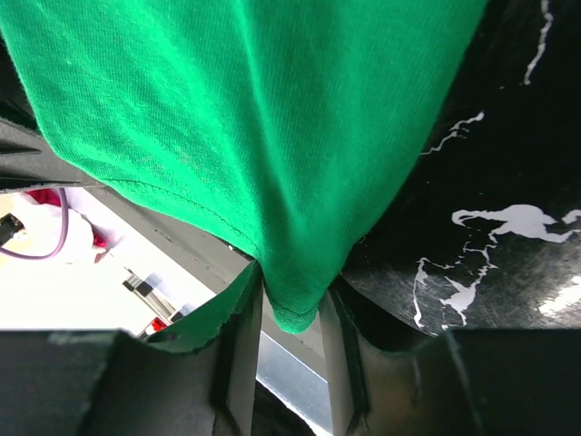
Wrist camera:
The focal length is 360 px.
The distance from the camera to the green cloth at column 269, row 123 is 3.2 inches.
